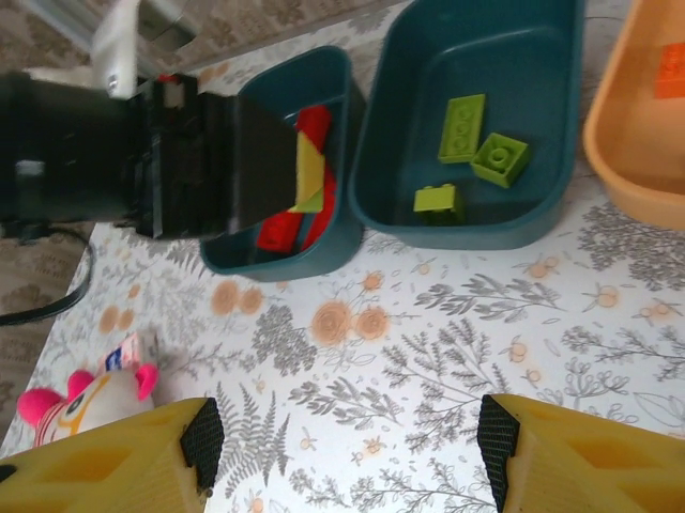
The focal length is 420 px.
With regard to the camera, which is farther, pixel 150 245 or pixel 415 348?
pixel 150 245

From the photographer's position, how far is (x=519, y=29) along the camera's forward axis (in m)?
0.382

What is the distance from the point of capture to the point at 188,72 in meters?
0.706

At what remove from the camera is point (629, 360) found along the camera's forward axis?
0.260m

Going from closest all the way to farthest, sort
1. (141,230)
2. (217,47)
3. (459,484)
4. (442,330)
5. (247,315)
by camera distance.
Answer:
(141,230) → (459,484) → (442,330) → (247,315) → (217,47)

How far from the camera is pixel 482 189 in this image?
35.1 cm

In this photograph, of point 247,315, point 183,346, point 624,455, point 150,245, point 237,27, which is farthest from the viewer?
point 237,27

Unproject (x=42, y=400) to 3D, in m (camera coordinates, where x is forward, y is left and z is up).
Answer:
(0.471, 0.346, -0.165)

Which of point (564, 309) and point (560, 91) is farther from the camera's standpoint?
point (560, 91)

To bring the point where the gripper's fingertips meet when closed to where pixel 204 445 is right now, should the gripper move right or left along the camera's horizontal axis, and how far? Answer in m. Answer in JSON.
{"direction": "left", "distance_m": 0.029}

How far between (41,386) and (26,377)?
0.111m

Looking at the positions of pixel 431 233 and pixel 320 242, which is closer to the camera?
pixel 431 233

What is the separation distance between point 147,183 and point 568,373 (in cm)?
27.3

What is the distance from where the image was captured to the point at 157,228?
0.153 meters

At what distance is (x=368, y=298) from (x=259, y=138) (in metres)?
0.214

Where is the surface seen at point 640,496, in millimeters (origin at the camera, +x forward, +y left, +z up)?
(58, -41, -33)

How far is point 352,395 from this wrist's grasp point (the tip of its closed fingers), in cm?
26.5

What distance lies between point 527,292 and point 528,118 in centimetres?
15.3

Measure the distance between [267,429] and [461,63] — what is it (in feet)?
1.295

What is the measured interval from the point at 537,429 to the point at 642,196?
21.6 centimetres

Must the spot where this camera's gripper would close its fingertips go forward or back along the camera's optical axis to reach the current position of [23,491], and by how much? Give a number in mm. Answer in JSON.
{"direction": "back", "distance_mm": 37}

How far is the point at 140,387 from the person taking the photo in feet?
1.358

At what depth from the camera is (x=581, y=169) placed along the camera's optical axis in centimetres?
31.8

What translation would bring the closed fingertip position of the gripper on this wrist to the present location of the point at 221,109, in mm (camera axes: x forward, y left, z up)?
(83, 54, 98)

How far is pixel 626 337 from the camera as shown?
0.265 meters

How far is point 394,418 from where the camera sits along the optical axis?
0.322 m

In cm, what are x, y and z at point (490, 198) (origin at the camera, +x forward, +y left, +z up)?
(34.4, -12.0, 4.8)
